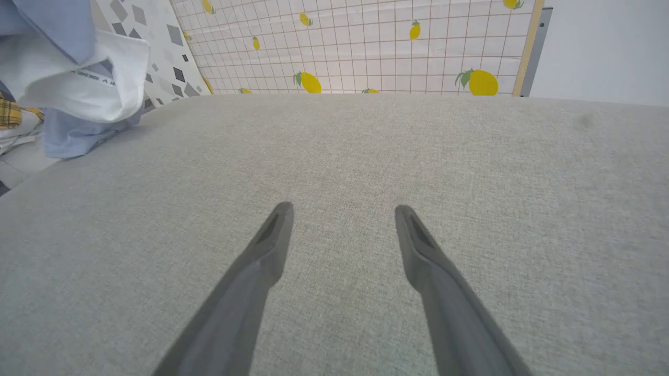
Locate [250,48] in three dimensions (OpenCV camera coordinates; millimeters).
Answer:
(-331, -533, 991)

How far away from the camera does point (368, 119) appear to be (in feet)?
1.007

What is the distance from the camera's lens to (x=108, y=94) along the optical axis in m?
0.347

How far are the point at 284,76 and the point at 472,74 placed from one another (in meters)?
0.663

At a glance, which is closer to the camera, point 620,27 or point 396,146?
point 396,146

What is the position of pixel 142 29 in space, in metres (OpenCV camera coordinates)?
(-0.894, -0.722, 1.153)

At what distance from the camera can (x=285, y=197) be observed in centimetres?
21.6

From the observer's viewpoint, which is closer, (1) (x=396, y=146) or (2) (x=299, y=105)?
(1) (x=396, y=146)

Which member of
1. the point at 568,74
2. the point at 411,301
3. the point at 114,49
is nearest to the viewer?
the point at 411,301

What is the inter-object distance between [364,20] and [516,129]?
0.690 metres

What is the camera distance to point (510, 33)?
645mm

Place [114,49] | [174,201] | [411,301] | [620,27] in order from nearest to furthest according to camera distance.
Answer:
[411,301], [174,201], [114,49], [620,27]

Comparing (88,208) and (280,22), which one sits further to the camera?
(280,22)

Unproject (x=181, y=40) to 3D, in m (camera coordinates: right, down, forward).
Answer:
(-0.672, -0.632, 1.103)

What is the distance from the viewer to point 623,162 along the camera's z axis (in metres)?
0.189

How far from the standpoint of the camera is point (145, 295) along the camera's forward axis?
0.564ft

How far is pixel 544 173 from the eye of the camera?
192 millimetres

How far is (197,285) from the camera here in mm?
170

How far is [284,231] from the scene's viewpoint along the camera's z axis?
9.1cm

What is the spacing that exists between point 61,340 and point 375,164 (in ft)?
0.857

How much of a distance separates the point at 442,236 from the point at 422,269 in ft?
0.308

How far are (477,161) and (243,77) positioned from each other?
1111 millimetres

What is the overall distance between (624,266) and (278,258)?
0.592ft
